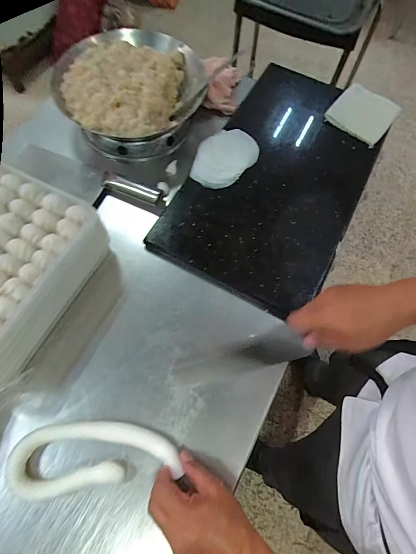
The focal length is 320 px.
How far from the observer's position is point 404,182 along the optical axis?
1.71 metres

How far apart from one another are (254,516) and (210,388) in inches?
37.20

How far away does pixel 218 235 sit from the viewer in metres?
0.57

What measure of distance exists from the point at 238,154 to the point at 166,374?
1.454 ft

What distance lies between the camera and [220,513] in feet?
1.21

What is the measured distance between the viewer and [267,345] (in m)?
0.50

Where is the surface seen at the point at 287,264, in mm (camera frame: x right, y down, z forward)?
(138, -22, 546)

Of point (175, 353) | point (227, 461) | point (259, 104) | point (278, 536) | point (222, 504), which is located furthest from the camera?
point (278, 536)

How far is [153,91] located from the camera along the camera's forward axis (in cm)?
60.8

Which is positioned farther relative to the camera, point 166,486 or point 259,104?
point 259,104

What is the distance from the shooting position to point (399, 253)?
5.147ft

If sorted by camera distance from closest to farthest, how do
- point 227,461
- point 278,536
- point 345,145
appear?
point 227,461 < point 345,145 < point 278,536

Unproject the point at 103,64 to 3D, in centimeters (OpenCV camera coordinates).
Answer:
(-20.6, -42.0, 62.2)

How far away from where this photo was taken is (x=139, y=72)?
61.5 cm

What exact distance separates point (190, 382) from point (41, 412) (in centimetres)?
22.4

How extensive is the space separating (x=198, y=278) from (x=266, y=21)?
3.333 ft

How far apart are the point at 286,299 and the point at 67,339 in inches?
14.53

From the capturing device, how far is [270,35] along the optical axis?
1325mm

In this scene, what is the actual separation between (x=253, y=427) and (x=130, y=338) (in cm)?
23.1

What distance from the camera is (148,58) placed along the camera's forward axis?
637 mm

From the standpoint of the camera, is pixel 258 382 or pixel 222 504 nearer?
pixel 222 504

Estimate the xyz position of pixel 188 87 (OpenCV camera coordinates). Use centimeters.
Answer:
(-4.3, -41.2, 68.6)

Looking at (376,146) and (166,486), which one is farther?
(376,146)
